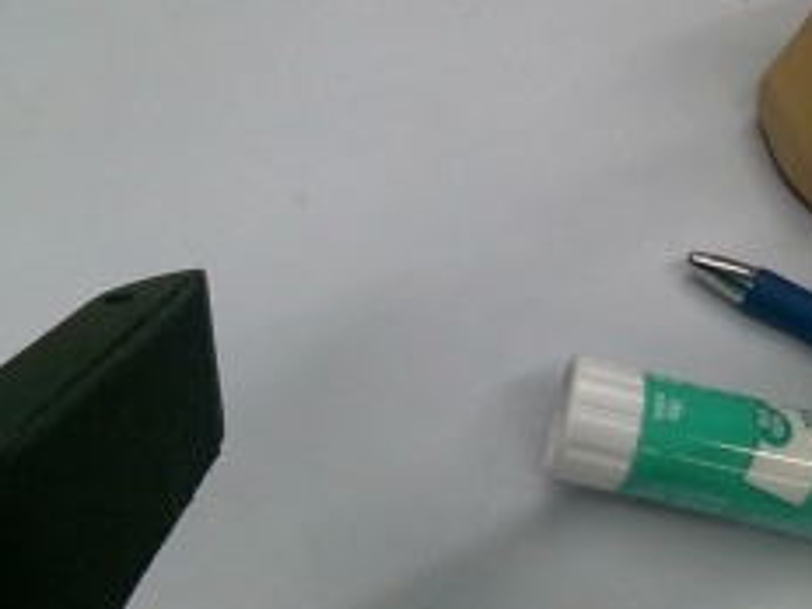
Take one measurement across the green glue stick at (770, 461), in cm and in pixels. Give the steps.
Physical size ≈ 2.3 cm
Edges: (757, 521), (784, 406)
Apparent size = √((784 − 757)² + (521 − 406)²) = 118 px
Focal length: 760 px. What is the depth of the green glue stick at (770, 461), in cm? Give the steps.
Depth = focal length × physical size ÷ apparent size = 760 × 2.3 ÷ 118 = 14.8 cm
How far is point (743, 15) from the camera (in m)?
0.24
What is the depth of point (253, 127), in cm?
19.4
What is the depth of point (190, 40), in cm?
20.6
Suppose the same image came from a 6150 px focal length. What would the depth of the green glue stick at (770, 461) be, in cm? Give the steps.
Depth = focal length × physical size ÷ apparent size = 6150 × 2.3 ÷ 118 = 119.9 cm
